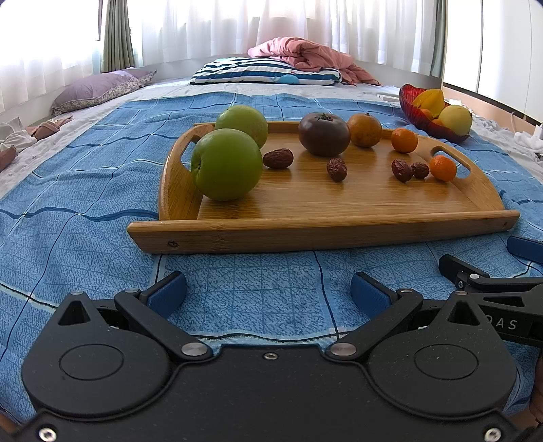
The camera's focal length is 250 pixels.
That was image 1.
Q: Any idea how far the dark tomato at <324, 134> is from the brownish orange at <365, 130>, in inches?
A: around 3.1 in
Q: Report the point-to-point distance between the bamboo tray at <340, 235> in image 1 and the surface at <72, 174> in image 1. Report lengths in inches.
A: around 13.5 in
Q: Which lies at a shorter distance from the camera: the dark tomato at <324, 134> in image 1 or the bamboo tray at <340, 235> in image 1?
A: the bamboo tray
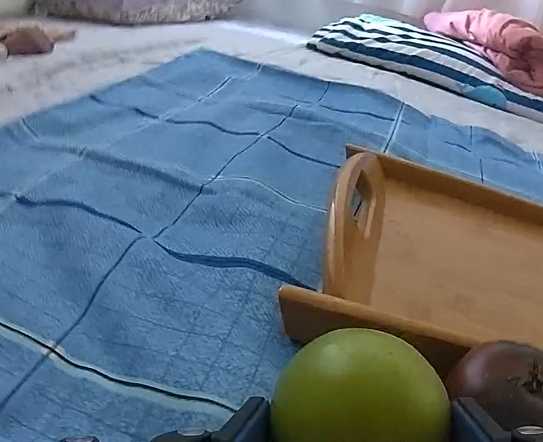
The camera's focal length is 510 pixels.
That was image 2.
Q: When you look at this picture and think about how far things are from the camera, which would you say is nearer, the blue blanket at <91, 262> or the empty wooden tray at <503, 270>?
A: the blue blanket
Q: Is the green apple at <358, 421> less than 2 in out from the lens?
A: no
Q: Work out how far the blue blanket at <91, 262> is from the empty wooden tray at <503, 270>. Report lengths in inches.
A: around 10.3 in
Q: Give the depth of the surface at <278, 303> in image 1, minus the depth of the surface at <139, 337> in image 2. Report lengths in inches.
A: -3.0 in
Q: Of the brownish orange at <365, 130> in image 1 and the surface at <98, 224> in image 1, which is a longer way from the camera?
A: the brownish orange at <365, 130> in image 1
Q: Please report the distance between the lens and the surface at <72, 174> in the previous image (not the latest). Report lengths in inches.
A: around 10.5 in
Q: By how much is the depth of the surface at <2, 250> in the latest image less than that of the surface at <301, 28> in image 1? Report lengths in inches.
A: 42.0 in
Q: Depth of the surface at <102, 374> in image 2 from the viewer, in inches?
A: around 7.6 in
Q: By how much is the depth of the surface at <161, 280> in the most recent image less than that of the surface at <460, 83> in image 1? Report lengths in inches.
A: 34.4 in
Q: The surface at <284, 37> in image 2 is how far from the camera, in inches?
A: around 55.7 in
